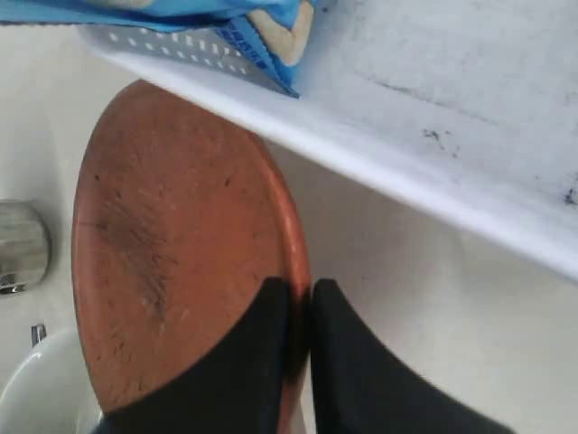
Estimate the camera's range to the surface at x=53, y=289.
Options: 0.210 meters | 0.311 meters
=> 0.311 meters
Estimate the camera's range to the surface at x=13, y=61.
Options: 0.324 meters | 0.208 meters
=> 0.324 meters
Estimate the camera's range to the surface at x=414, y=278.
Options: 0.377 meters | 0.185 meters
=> 0.185 meters
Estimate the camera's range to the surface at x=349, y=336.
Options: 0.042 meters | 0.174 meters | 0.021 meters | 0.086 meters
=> 0.086 meters
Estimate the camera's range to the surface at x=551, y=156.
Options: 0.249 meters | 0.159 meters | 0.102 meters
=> 0.159 meters
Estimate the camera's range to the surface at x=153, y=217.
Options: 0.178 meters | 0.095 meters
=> 0.178 meters
